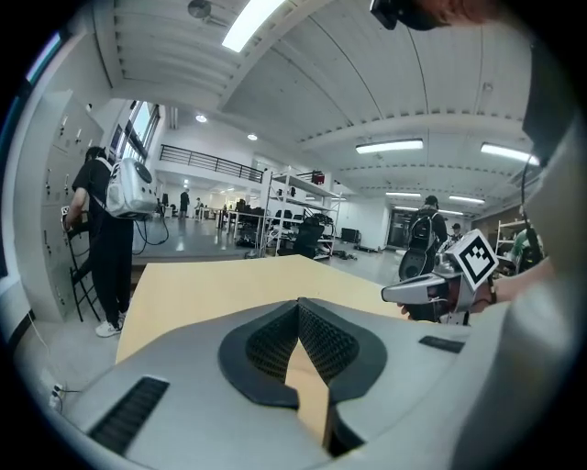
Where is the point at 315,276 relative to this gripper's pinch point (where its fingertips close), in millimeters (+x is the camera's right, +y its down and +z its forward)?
(103, 172, 607)

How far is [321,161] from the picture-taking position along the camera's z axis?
347.2 centimetres

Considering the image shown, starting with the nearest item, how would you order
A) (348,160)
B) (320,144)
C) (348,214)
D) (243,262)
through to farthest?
(243,262)
(320,144)
(348,160)
(348,214)

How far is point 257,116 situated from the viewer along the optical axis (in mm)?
1996

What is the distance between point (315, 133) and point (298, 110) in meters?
0.686

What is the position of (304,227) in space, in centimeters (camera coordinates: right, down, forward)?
(19.6, -13.3, 251.5)

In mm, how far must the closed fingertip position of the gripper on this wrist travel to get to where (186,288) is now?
488

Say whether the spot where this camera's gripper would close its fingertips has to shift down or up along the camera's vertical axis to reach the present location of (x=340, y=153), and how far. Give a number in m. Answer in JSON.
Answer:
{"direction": "up", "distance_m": 2.015}

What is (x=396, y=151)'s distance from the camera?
2.264 meters

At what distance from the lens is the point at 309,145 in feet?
8.755

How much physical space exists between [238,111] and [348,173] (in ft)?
11.369

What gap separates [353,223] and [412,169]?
3153 mm

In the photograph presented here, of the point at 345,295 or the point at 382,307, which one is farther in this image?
the point at 345,295

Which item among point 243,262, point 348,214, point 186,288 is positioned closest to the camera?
point 186,288

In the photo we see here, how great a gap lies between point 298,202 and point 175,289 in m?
2.563

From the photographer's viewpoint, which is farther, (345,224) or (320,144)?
(345,224)

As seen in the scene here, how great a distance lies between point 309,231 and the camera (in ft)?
7.963

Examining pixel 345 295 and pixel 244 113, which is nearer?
pixel 345 295

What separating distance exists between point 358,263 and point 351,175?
2796 millimetres

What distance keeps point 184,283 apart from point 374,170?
177.48 inches

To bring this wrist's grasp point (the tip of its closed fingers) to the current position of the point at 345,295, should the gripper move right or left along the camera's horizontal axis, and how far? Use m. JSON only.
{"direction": "right", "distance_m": 0.212}

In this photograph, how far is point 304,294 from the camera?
1.722ft

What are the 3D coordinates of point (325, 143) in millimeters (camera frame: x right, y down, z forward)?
(611, -1801, 2429)

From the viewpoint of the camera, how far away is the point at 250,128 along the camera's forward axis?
206.5 centimetres

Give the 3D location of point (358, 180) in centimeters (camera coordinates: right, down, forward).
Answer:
(225.1, -191.0, 445.9)

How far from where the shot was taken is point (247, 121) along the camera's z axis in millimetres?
1964

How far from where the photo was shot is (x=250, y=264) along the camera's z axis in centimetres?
73.7
